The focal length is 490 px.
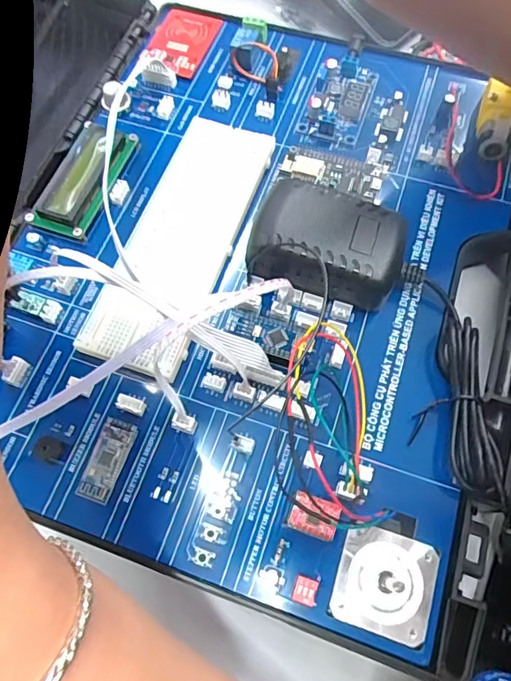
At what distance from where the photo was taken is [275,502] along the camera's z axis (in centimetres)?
23.1

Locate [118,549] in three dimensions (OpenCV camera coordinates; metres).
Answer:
(-0.062, 0.094, 0.221)

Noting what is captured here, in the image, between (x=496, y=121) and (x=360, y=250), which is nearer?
(x=360, y=250)

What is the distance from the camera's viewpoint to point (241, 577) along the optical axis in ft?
0.713

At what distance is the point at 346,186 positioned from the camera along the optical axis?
28.2 centimetres

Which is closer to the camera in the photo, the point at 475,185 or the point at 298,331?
the point at 298,331

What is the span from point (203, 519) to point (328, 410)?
0.262ft

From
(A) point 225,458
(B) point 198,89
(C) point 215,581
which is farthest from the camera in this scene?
(B) point 198,89

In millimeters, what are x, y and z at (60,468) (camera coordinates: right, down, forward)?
(-94, 62, 237)

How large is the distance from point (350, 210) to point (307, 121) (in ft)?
0.334

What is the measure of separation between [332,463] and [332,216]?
0.403 feet

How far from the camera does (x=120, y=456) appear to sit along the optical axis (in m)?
0.235

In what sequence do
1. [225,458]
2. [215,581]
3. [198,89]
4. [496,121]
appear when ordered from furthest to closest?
[198,89] > [496,121] > [225,458] > [215,581]

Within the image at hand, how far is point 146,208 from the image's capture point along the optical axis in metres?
0.287

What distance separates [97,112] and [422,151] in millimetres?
209

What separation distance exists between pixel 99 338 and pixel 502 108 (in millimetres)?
270

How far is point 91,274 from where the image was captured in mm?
196

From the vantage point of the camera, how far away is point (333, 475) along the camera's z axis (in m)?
0.234

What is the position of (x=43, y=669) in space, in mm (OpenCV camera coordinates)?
(-43, 66, 99)

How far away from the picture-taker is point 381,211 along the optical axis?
0.824 feet

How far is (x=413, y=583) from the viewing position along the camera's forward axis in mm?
215

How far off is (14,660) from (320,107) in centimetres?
31.8
